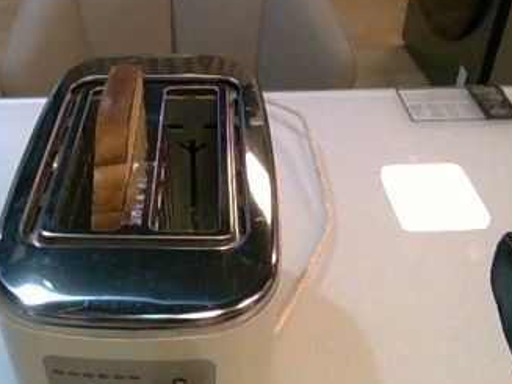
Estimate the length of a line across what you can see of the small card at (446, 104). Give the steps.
True span ≈ 13.2 cm
Edge pixels: (405, 106), (510, 101)
Apparent span = √((510 - 405)² + (106 - 101)²) = 105 px
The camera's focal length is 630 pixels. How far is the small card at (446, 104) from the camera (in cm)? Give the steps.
Depth = focal length · true span / apparent span = 630 · 13.2 / 105 = 79.2 cm
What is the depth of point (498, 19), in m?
1.753
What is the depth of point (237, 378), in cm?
31.3
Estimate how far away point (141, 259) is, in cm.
30.7
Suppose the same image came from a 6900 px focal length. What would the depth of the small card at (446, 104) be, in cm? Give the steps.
Depth = focal length · true span / apparent span = 6900 · 13.2 / 105 = 867.4 cm
